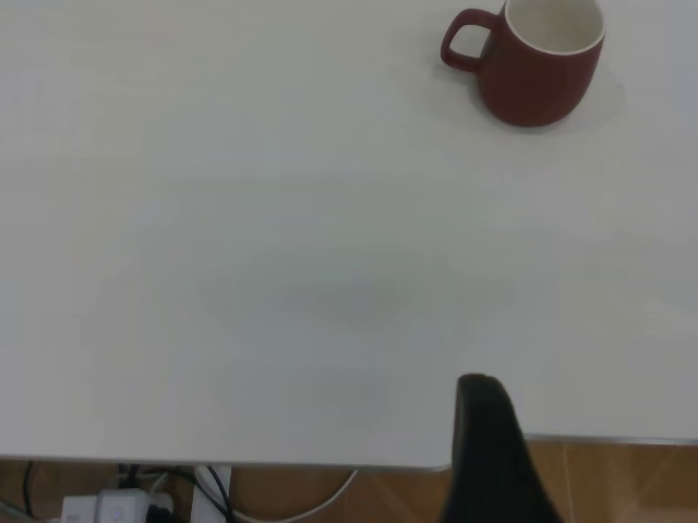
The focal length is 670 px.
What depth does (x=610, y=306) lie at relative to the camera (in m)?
0.517

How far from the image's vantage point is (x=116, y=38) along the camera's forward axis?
609 mm

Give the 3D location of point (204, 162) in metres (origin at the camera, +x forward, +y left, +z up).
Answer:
(0.555, 0.126, 0.089)

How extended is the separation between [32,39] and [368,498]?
113.4 centimetres

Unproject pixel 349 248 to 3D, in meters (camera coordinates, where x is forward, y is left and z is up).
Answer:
(0.527, 0.005, 0.016)

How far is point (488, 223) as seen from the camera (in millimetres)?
544

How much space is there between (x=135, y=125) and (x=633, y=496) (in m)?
1.323

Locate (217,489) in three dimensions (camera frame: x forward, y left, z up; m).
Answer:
(1.426, 0.294, -0.468)

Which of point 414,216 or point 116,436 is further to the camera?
point 414,216

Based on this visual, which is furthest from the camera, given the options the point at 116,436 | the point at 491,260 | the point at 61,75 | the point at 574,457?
the point at 574,457

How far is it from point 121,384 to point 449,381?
0.231 metres

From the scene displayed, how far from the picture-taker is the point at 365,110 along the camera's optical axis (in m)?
0.589

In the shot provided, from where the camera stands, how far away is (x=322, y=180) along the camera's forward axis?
1.817 feet

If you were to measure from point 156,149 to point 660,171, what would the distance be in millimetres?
426

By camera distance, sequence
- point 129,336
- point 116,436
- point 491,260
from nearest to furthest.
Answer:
point 116,436
point 129,336
point 491,260

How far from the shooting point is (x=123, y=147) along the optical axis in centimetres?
55.7

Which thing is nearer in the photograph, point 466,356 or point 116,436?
point 116,436

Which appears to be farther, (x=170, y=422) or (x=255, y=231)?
(x=255, y=231)

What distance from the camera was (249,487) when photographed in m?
1.442

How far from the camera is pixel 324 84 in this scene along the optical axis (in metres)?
0.599

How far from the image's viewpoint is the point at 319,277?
1.686 ft

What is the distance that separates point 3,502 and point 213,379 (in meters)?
1.220

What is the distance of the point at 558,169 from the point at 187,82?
0.332 meters
